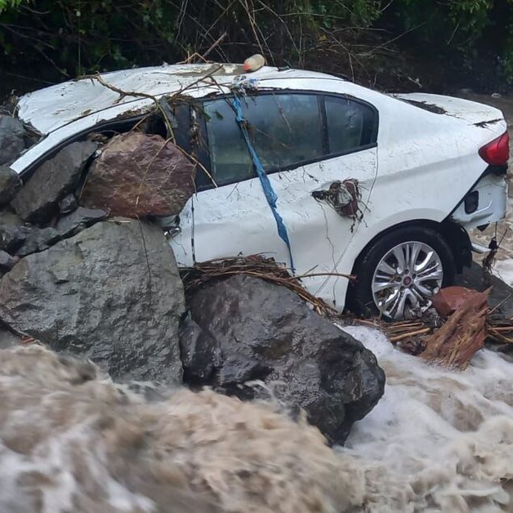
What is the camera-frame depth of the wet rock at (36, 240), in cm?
452.3
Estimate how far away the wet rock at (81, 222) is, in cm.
462.3
